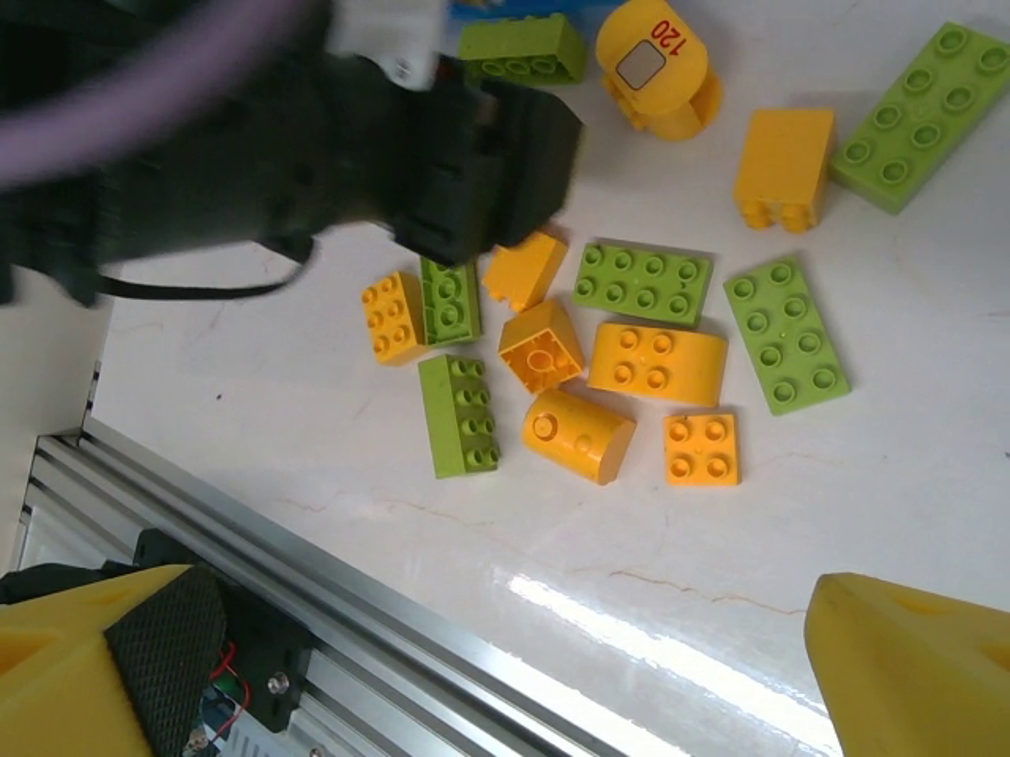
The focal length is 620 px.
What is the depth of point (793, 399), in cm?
25.7
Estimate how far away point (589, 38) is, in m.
0.333
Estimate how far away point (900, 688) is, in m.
0.073
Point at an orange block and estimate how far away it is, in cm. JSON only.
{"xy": [703, 445], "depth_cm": 27.8}
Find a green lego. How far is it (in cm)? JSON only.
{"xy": [958, 74], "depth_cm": 23.2}
